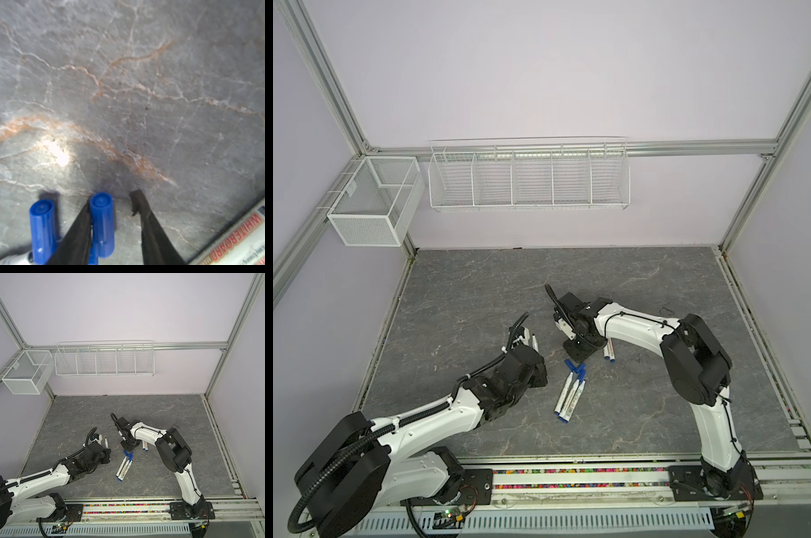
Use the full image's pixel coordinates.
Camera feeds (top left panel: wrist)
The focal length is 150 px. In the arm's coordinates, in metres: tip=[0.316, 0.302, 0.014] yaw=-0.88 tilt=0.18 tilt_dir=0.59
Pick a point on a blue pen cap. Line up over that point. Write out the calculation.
Blue pen cap: pixel (102, 225)
Where the gripper would land: (113, 212)
Gap right in the picture ~ -0.007 m
Gap up in the picture ~ 0.003 m
Picture right, in the arm's axes = (cos(yaw), sin(yaw)) = (cos(-0.88), sin(-0.88)) = (0.637, -0.771)
Picture up, in the arm's axes = (-sin(yaw), cos(yaw)) = (0.771, 0.637)
Move = gap right * picture right + gap up * picture up = -0.007 * (0.637, -0.771) + 0.003 * (0.771, 0.637) = (-0.002, 0.007) m
Goal = tip + move = (0.316, 0.302) + (-0.002, 0.007) = (0.314, 0.309) m
Distance to move = sqrt((-0.002)**2 + 0.007**2) = 0.007 m
Lined up before moving (within 0.02 m)? 0.007 < 0.02, so yes
